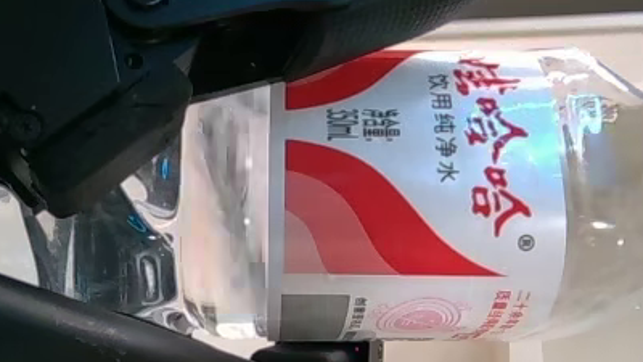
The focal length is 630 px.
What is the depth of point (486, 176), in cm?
10.1
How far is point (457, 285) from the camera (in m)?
0.104
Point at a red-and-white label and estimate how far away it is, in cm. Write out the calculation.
Position in the image: (417, 219)
Edge pixels: (274, 196), (563, 196)
Apparent span = 563 - 274 = 289 px
Real span ≈ 4.7 cm
Depth = focal length * real span / apparent span = 630 * 4.7 / 289 = 10.2 cm
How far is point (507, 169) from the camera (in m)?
0.102
